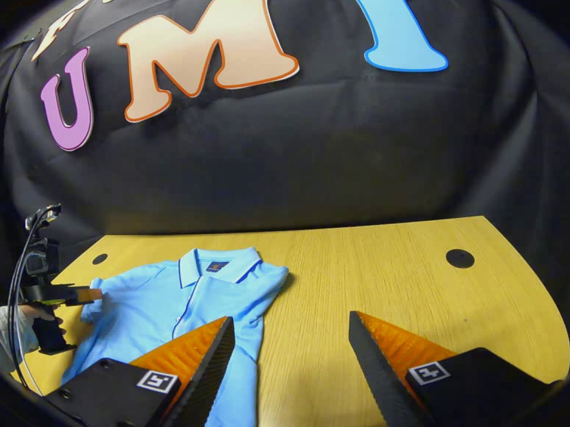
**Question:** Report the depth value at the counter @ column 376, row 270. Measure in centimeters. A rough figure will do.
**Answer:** 37 cm

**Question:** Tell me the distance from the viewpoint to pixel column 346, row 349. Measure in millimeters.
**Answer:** 239 mm

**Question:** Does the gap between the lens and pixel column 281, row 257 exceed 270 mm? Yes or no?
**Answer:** Yes

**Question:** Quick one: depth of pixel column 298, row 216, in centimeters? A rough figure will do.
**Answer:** 51 cm

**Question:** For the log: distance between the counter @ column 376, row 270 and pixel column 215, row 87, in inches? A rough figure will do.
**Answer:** 18 in

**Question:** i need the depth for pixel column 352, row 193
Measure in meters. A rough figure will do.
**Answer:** 0.47 m

